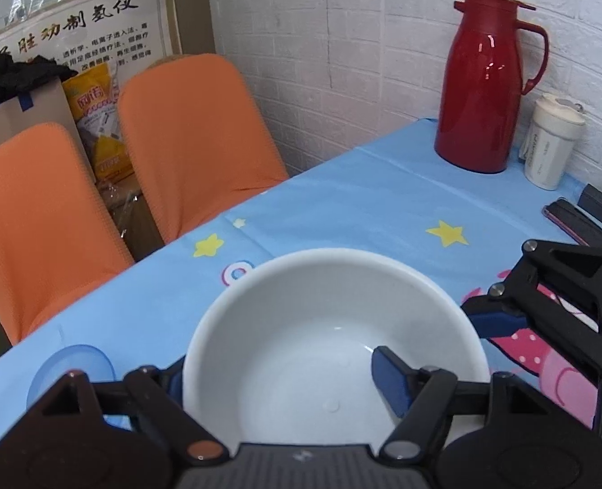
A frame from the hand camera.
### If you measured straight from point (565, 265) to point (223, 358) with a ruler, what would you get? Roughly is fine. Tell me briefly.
The actual distance between point (565, 265) and point (223, 358) is close to 0.14 m.

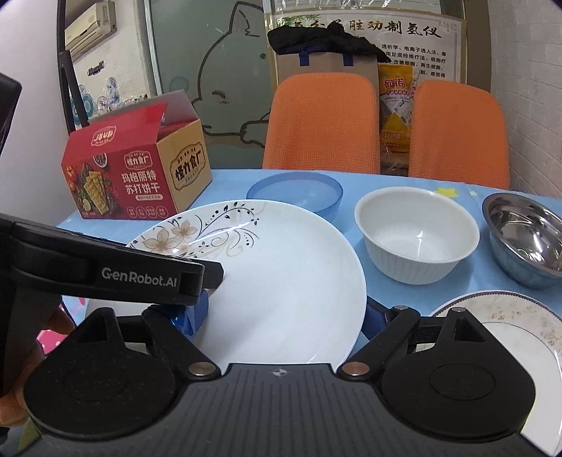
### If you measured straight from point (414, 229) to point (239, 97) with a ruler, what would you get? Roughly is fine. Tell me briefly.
The actual distance between point (414, 229) and point (239, 97) is close to 1.33 m.

